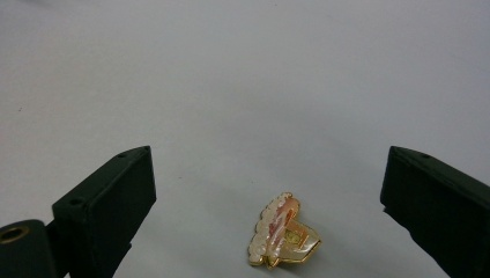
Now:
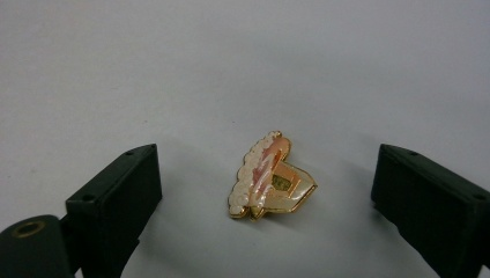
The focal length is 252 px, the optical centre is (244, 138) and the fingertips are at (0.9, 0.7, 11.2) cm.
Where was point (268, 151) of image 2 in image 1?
[281, 209]
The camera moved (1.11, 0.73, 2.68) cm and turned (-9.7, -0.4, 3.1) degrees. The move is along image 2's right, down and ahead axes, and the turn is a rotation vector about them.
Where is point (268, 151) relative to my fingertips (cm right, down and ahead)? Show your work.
Same point in image 1: (281, 209)
Lens distortion: small
Without the rotation = (281, 209) rotated by (9.7, 0.4, -3.1) degrees = (284, 163)
Shift in x = 284 - 268 = 16 px
Pixels from centre = 284 - 244 = 40 px
Depth = (focal length * move right - pixels from centre * move ahead) / shift = (252 * 1.11 - 40 * 2.68) / 16 = (279.72 - 107.2) / 16 = 172.52 / 16 = 10.8 cm
Right of the camera = (x - centre x) * depth / focal length = (268 - 244) * 10.8 / 252 = 1.0 cm
Down from the camera = (y - centre y) * depth / focal length = (151 - 138) * 10.8 / 252 = 0.6 cm
Offset = (right, down, depth) - fingertips = (1.0, 0.6, 10.8) - (0.9, 0.7, 11.2) = (0.1, -0.1, -0.4) cm
Between the fingers? yes
